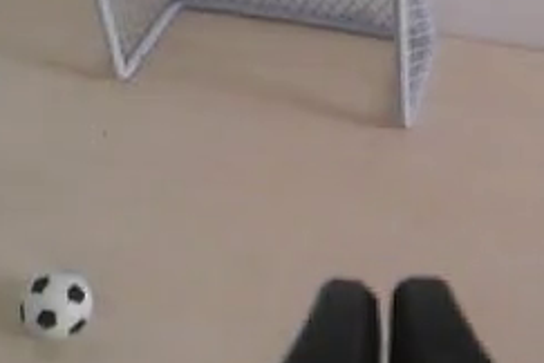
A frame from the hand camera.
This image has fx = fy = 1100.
greater camera distance (the goal seen at (260, 7), the soccer ball seen at (59, 305))	the goal
breadth of the soccer ball seen at (59, 305)	3 centimetres
